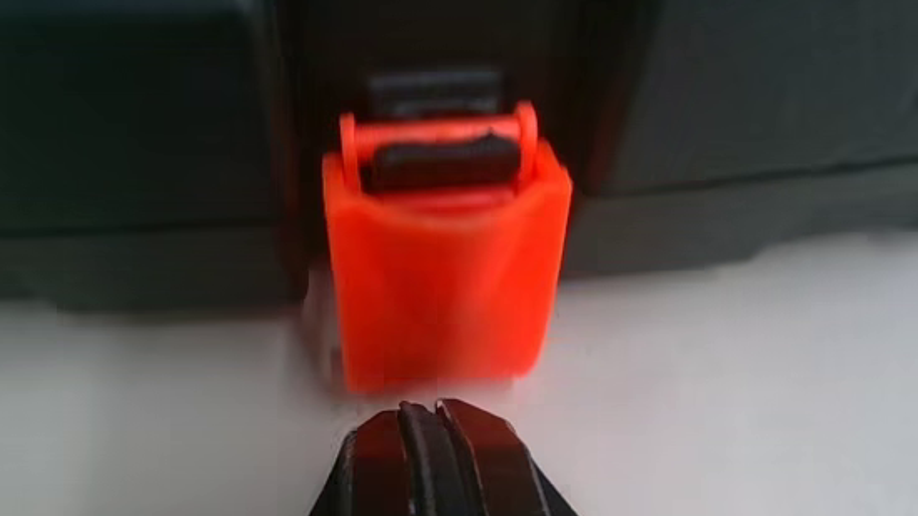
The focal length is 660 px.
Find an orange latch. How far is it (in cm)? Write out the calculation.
Position in the image: (444, 271)
Endpoints: (330, 256), (563, 236)
Size in pixels = sqrt((563 - 330)**2 + (256 - 236)**2) = 234 px
Real size ~ 2.7 cm
Depth = focal length * real size / size in pixels = 660 * 2.7 / 234 = 7.6 cm
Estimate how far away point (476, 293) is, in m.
0.080
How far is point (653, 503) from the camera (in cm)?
9.5
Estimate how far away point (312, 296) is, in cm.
10.8
